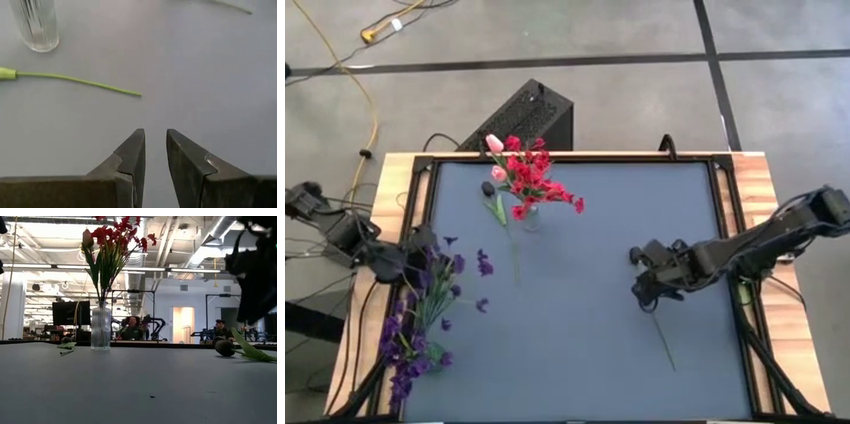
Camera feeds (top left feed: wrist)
### What distance separates the loose green stem @ (76,80) from the camera? Report lengths in centimetres.
28.2 centimetres

### Camera-to-point at (246,98) range? Report lengths in centimetres.
36.9 centimetres

### Okay, how far behind the point at (116,39) does the point at (229,30) sit? Report lengths in centimetres.
11.5 centimetres

